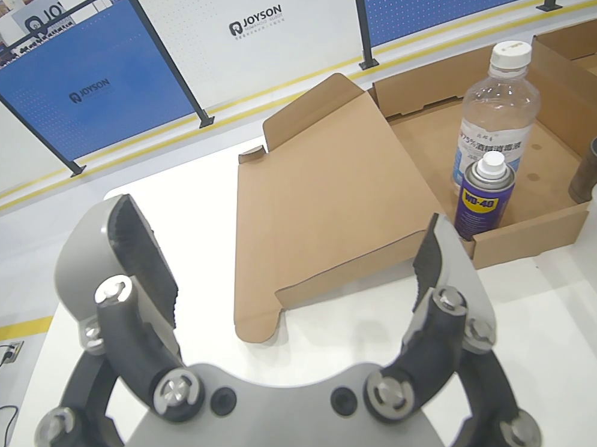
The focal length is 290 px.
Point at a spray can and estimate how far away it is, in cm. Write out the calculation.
Position in the image: (488, 185)
Edge pixels: (460, 187), (507, 204)
Size in the image = √((507 − 460)² + (204 − 187)²) = 50 px
Actual size ≈ 4.4 cm
Distance from the camera = focal length × actual size ÷ size in the image = 290 × 4.4 ÷ 50 = 25.5 cm
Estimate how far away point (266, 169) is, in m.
0.509
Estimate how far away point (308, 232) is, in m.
0.372
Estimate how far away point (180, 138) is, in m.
2.482
